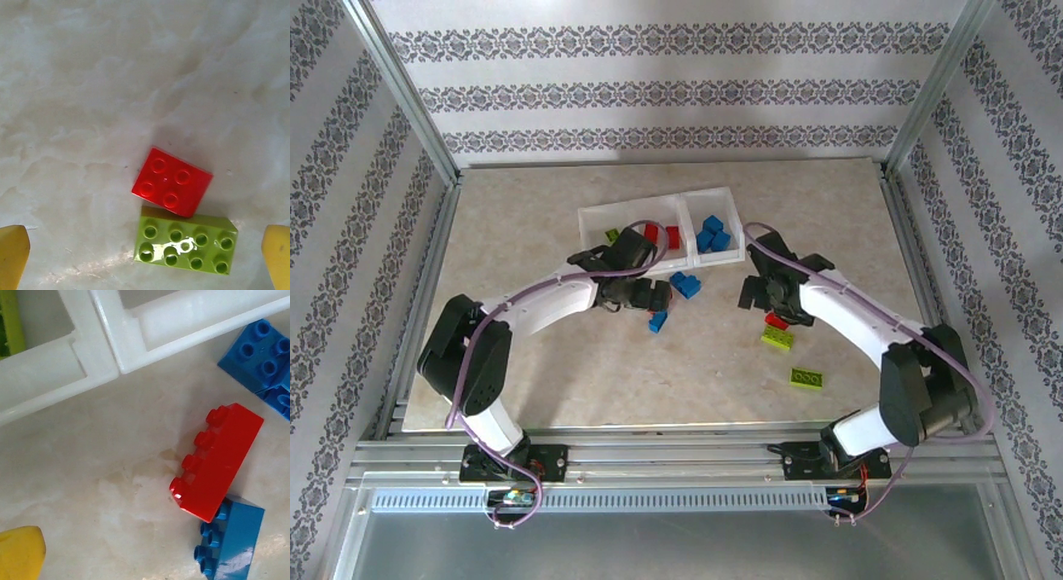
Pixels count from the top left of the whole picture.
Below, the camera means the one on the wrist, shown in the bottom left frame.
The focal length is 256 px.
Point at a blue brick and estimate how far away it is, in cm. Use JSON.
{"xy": [231, 543], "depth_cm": 13.8}
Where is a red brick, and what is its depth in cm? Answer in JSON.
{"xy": [217, 460], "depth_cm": 13.6}
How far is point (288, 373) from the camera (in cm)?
13.9
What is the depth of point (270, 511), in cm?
17.3
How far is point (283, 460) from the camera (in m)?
0.173
